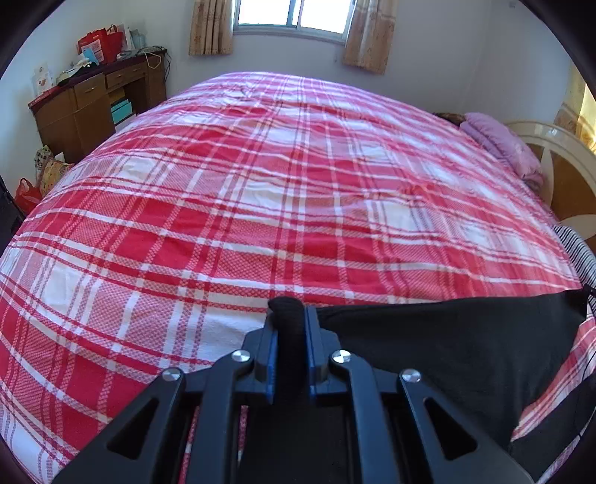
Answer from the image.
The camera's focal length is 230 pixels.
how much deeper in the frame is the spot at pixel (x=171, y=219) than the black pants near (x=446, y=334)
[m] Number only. 0.04
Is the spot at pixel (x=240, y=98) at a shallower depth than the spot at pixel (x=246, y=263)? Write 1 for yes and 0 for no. 0
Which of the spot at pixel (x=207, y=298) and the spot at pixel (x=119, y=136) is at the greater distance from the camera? spot at pixel (x=119, y=136)
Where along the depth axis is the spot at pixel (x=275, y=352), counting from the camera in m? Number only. 0.08
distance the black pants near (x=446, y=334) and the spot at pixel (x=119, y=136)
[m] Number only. 0.53
